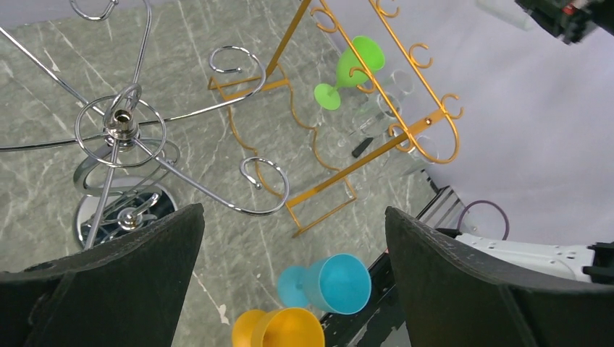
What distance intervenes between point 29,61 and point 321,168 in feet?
1.786

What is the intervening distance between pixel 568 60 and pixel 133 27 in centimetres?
81.5

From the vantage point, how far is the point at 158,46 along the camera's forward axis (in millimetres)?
612

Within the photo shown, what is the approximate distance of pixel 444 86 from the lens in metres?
0.743

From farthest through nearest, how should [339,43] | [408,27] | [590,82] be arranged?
[339,43], [408,27], [590,82]

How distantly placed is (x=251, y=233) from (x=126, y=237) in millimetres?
477

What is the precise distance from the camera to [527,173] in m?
0.699

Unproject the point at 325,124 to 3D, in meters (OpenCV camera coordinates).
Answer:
(0.045, -0.120, 0.738)

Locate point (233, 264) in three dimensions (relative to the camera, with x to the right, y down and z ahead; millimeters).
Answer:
(-125, 152, 535)

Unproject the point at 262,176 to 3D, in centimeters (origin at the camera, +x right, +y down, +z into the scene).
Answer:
(-8.6, 0.2, 61.5)

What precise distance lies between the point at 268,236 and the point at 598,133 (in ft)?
2.119

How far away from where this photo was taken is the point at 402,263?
0.122 metres

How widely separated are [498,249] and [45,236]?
0.686 meters

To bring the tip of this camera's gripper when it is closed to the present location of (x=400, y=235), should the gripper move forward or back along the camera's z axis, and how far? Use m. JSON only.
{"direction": "back", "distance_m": 0.025}

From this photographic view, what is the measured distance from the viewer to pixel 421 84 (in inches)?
30.79

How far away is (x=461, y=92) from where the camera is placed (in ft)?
2.363

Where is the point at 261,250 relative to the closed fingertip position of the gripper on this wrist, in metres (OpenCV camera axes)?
(-0.074, 0.118, 0.417)

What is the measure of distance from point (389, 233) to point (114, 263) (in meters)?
0.105

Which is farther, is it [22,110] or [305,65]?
[305,65]

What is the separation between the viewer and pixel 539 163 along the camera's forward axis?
26.49 inches

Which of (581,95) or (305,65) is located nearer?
(581,95)

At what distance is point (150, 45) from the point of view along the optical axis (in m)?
0.604

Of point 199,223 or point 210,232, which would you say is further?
point 210,232

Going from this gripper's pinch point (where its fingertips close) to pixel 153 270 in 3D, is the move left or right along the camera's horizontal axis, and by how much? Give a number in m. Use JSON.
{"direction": "left", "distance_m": 0.043}

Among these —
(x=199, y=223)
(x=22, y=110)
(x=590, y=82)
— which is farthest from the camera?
(x=590, y=82)

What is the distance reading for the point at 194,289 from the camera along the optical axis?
494mm

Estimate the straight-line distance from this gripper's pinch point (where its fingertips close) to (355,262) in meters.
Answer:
0.337
